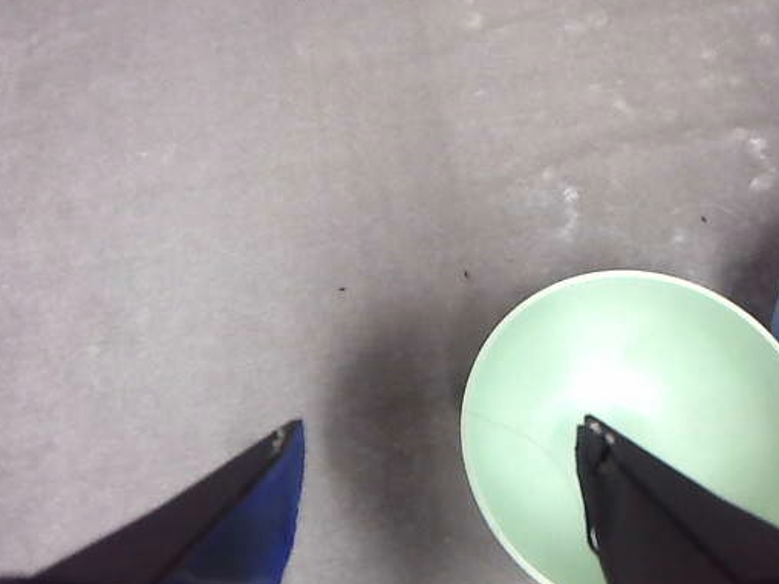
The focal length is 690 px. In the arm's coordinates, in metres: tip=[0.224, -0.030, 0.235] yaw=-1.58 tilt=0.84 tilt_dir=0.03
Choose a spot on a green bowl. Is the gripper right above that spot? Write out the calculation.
Green bowl: pixel (638, 405)
Where the gripper would land: (464, 579)
Error right in the picture ≈ 0.093 m
Error up in the picture ≈ 0.083 m
Picture right, in the arm's axes = (cos(yaw), sin(yaw)) = (cos(-1.58), sin(-1.58)) = (-0.009, -1.000)
Picture up, in the arm's axes = (-sin(yaw), cos(yaw)) = (1.000, -0.009)
Move = error right × picture right + error up × picture up = 0.093 × (-0.009, -1.000) + 0.083 × (1.000, -0.009) = (0.082, -0.094) m
Goal = tip + move = (0.224, -0.030) + (0.082, -0.094) = (0.306, -0.124) m
Length of the move = √(0.082² + (-0.094)²) = 0.125 m
Lined up (within 0.02 m)? 0.125 ≥ 0.02, so no
